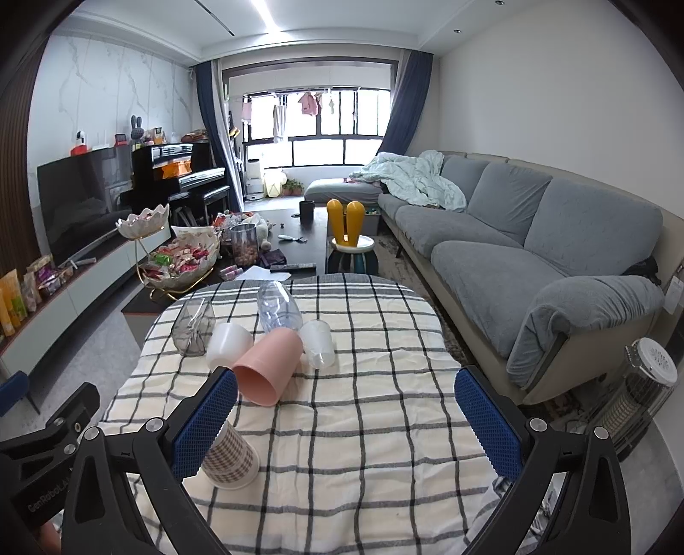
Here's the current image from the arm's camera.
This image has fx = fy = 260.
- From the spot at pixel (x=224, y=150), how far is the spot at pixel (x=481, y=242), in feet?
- Approx. 10.4 feet
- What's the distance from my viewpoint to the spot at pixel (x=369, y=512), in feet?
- Approx. 0.7 feet
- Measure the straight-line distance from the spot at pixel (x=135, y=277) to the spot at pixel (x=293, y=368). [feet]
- Approx. 7.2 feet
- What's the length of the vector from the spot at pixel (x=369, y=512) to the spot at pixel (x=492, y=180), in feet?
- Approx. 6.5 feet
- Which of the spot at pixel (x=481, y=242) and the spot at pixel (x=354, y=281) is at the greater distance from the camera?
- The spot at pixel (x=481, y=242)
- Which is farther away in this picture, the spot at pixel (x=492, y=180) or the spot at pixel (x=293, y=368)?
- The spot at pixel (x=492, y=180)
